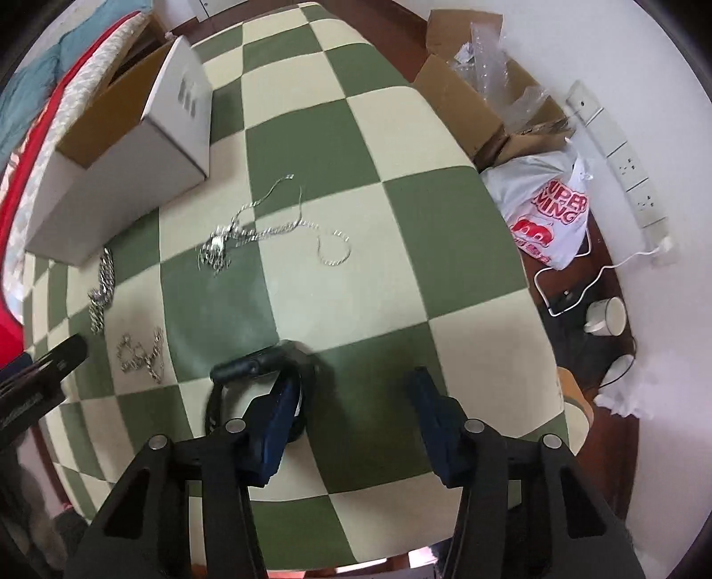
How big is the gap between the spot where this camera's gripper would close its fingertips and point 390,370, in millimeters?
17

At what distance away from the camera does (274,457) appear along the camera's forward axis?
0.247 feet

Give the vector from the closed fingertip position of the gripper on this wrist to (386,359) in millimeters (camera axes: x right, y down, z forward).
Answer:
(14, -9, 1)

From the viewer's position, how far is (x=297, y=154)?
0.15m

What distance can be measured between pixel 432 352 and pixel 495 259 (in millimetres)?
61

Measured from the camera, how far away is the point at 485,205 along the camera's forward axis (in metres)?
0.14

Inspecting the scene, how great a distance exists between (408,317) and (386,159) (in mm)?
91

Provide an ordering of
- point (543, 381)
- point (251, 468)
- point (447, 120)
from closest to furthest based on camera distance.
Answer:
point (251, 468) < point (543, 381) < point (447, 120)

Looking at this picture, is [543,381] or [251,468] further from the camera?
[543,381]

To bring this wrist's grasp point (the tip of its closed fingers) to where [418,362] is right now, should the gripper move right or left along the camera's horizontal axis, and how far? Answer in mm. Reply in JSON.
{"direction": "right", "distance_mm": 30}

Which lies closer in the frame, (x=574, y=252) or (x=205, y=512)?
(x=205, y=512)

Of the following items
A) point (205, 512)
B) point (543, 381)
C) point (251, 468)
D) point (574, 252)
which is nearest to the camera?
point (205, 512)

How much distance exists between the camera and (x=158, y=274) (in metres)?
0.14

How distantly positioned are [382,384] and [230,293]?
9.4 centimetres

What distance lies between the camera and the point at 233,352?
0.14 meters

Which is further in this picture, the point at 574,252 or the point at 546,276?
the point at 546,276

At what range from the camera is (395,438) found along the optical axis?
12.5 centimetres

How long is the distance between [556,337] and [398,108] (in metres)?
0.61

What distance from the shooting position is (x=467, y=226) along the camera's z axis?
0.446 ft

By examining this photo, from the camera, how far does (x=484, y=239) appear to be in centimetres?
13.5

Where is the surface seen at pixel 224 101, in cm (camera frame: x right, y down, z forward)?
(-10.6, -16.4, 16.1)

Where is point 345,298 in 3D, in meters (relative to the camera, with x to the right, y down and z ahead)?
(-0.004, -0.002, 0.135)

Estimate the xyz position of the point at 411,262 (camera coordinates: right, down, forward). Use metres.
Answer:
(0.029, -0.020, 0.135)

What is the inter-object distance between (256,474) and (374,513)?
0.315 feet

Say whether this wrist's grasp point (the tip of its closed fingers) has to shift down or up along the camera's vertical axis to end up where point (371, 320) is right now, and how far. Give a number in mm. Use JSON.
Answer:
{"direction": "up", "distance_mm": 28}

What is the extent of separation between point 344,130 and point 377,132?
2.1 cm

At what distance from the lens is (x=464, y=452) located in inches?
2.69
